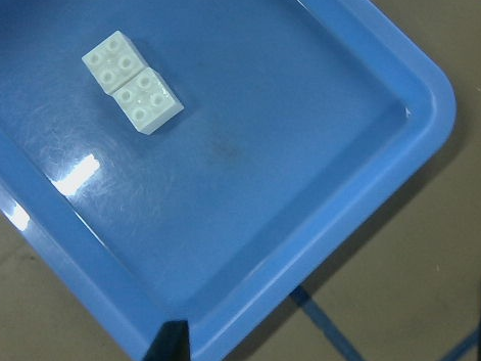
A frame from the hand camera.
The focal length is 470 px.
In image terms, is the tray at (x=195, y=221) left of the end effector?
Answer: Yes
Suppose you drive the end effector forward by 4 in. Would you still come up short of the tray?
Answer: Yes
